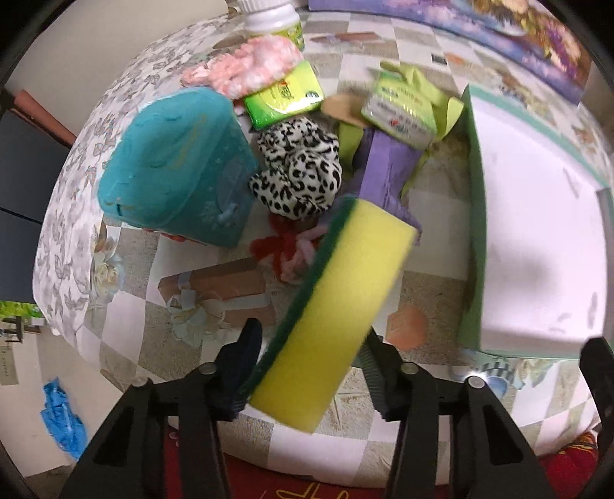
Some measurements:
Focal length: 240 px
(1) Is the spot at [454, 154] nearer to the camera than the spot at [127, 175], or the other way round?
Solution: The spot at [127, 175], it seems.
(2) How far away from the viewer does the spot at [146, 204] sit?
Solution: 0.085 meters, roughly.
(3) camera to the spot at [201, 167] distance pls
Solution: Its depth is about 0.091 meters.
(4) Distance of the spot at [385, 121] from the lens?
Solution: 0.120 meters or so.
